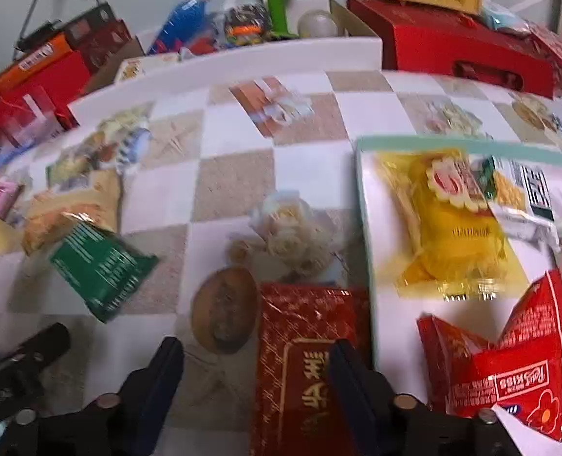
camera distance: the spot at pixel (354, 265) less than the spot at pixel (26, 367)?

No

Please tell me the depth of the spot at pixel (191, 306) as seen from the camera. Give it in m.

0.163

Checking: how far is the spot at pixel (23, 391) from my camera right now in m?

0.080

Let me know the depth of the spot at pixel (487, 157). Give it in m.

0.172

Where along the depth axis is the spot at pixel (298, 276), counting from the camera in m?

0.167

How far back from the lens is the spot at pixel (50, 291) in m?

0.178

